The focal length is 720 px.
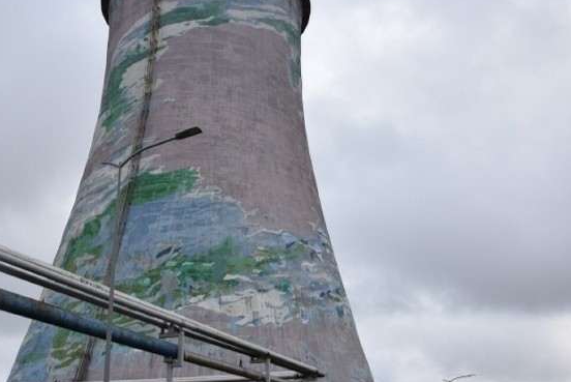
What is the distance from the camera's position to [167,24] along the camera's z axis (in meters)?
32.8

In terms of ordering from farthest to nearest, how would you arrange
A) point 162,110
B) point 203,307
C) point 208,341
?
point 162,110
point 203,307
point 208,341

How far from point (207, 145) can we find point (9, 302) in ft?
58.7

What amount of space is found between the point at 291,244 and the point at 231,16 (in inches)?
453

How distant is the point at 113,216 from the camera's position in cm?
2868

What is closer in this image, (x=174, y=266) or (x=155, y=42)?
(x=174, y=266)

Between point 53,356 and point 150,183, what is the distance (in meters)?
7.71

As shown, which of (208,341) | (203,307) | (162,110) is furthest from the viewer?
(162,110)

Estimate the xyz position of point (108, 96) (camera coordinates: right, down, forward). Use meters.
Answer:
(-8.32, -4.41, 33.46)

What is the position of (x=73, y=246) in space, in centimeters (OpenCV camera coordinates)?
(-882, 233, 2949)

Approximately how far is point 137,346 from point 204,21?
19992 mm

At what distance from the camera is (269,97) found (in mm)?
31770

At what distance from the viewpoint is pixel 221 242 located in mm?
27195

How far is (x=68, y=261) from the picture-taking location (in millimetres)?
29077

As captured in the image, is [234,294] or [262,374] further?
[234,294]

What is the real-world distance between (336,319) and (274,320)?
335 centimetres

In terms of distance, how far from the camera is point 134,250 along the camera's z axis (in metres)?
27.4

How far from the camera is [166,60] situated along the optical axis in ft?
104

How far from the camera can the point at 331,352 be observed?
2732 cm

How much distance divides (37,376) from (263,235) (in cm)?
1005

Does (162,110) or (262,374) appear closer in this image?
(262,374)

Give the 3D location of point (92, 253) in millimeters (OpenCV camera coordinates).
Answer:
(-7708, 2477, 28285)

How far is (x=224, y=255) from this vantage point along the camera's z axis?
2700 cm
